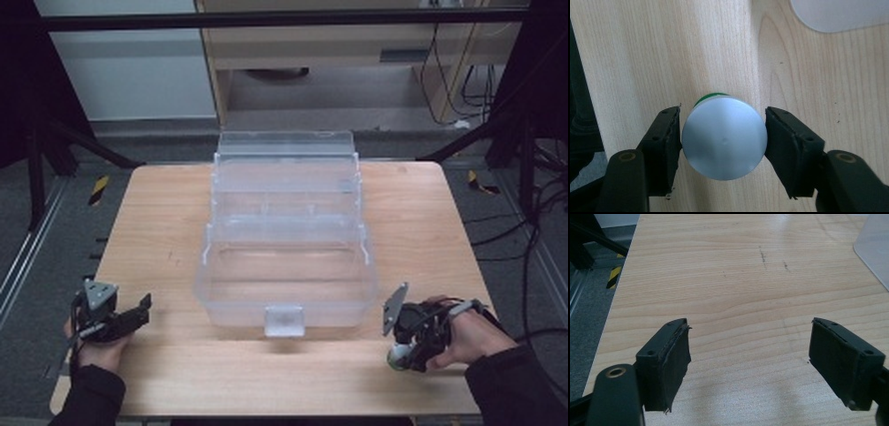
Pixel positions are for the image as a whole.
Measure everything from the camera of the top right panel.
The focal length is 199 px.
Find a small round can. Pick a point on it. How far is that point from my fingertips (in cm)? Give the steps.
Where the fingertips would meet: pixel (721, 120), depth ≈ 11.2 cm
Small round can: pixel (724, 142), depth ≈ 8.4 cm
Ahead = object depth − fingertip depth = 8.4 − 11.2 = -2.8 cm
Right of the fingertips ≈ -0.1 cm
Down from the fingertips ≈ 0.8 cm
Total distance = √(ahead² + right² + down²) = √((-2.8)² + (-0.1)² + 0.8²) = 2.9 cm
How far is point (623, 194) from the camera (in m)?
0.05
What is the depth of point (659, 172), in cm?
7.3
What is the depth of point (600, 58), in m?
0.14
